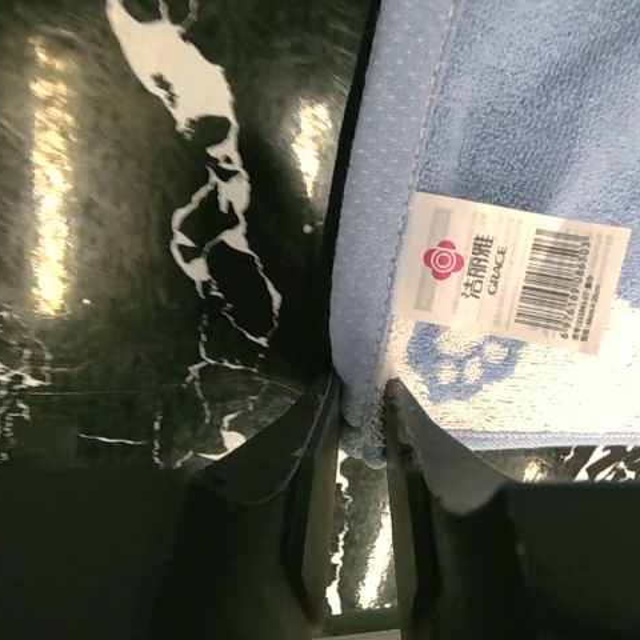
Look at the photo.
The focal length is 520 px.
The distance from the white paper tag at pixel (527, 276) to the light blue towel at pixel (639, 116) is 0.053 metres.
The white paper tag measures 0.038 metres across.
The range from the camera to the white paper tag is 0.154 metres.
